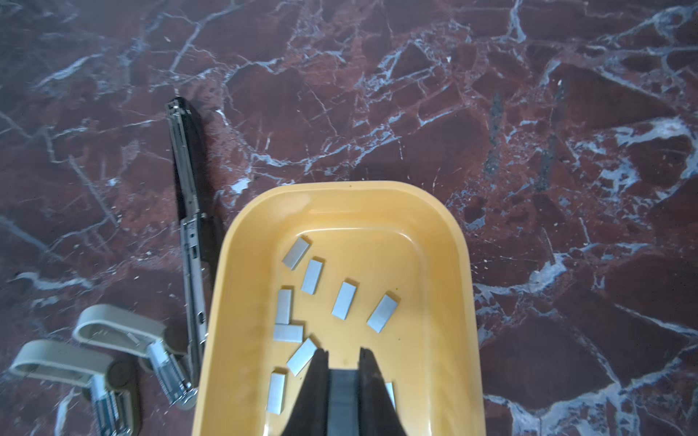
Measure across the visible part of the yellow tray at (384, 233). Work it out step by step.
Real size ≈ 16.4 cm
Opposite edges: (211, 308), (473, 308)
Size in pixels = 473 - 211 = 262 px
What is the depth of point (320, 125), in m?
0.265
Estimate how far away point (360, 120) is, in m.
0.258
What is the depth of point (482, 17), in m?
0.262
